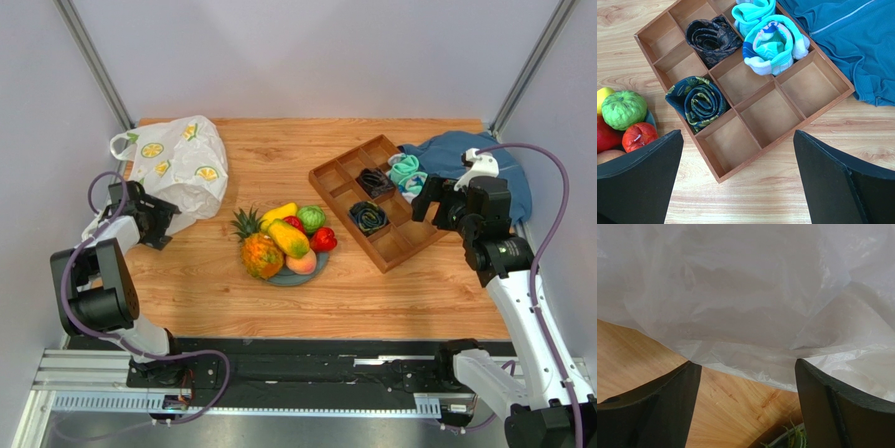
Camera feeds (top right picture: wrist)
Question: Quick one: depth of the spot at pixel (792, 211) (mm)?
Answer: Approx. 336 millimetres

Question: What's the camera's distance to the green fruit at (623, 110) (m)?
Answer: Approx. 0.333 metres

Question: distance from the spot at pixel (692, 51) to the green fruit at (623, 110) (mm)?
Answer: Approx. 177 millimetres

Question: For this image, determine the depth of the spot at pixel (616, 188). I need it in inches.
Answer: Approx. 2.7 inches

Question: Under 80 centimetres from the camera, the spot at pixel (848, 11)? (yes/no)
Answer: Yes

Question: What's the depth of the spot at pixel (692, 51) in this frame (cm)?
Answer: Approx. 41.5 centimetres

